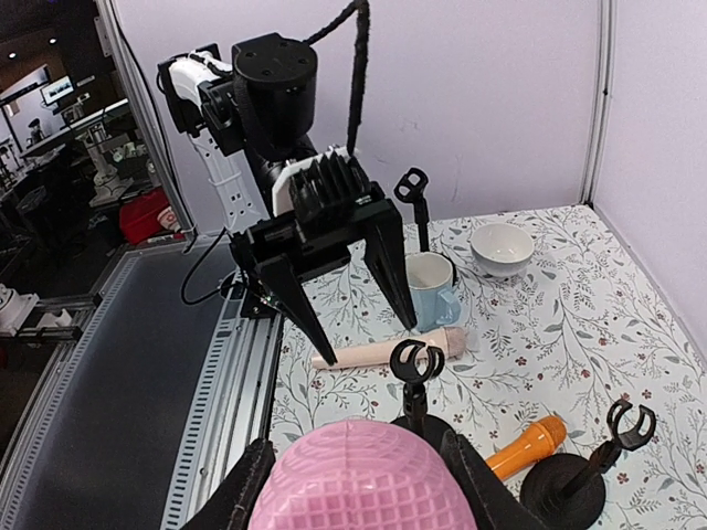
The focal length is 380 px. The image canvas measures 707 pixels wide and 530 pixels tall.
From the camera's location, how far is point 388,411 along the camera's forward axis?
0.49m

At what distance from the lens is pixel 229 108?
0.927 feet

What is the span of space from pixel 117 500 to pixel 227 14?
0.88m

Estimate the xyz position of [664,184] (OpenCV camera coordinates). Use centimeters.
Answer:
(57.6, -14.4, 52.7)

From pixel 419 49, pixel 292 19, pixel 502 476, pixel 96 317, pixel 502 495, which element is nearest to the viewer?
pixel 502 495

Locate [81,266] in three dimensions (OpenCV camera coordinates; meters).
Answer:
(-2.244, 0.035, 2.531)

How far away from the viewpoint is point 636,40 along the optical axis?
0.50 meters

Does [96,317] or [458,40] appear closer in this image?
[458,40]

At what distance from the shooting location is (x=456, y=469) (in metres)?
0.08

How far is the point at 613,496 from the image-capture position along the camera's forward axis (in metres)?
0.33

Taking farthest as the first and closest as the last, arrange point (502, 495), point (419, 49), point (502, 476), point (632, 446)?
point (419, 49) → point (502, 476) → point (632, 446) → point (502, 495)

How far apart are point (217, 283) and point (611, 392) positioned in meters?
0.76

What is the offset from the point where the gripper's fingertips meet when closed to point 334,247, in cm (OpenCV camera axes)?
(-1.5, -6.2, 16.2)

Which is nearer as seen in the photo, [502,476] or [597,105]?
[502,476]

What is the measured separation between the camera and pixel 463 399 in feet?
1.61

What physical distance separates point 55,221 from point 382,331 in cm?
351.7

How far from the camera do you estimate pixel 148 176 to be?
1249 millimetres

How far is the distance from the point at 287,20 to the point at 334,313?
56.5cm

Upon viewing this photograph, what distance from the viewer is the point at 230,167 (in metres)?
0.54

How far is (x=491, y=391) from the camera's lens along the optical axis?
19.32 inches

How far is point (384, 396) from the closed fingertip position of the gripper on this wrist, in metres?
0.45

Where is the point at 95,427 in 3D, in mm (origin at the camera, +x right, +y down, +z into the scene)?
(-460, 294, 515)

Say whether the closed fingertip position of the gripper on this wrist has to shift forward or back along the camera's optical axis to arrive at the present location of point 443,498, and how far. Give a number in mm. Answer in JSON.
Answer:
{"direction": "back", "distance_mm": 28}

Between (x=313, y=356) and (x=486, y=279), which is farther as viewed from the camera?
(x=486, y=279)

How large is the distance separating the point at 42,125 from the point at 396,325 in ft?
13.72

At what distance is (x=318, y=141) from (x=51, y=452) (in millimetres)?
840

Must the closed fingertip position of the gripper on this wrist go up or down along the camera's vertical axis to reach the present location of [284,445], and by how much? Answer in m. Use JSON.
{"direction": "down", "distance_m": 0.202}
